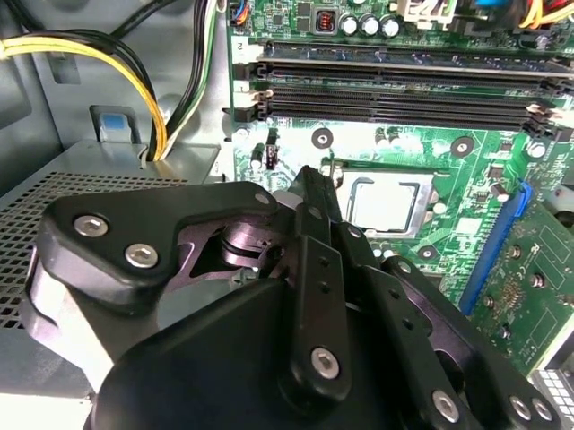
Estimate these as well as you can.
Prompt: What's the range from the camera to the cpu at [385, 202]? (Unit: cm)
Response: 20.6

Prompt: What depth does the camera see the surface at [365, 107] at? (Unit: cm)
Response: 17.6

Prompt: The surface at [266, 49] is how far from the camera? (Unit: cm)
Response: 15.3

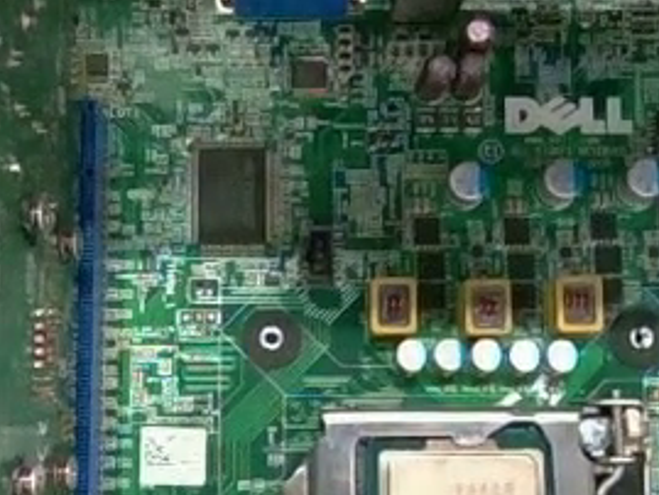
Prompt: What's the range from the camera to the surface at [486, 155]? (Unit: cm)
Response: 20.3

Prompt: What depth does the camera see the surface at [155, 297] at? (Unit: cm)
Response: 19.5

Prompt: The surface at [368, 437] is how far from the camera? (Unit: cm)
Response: 18.9

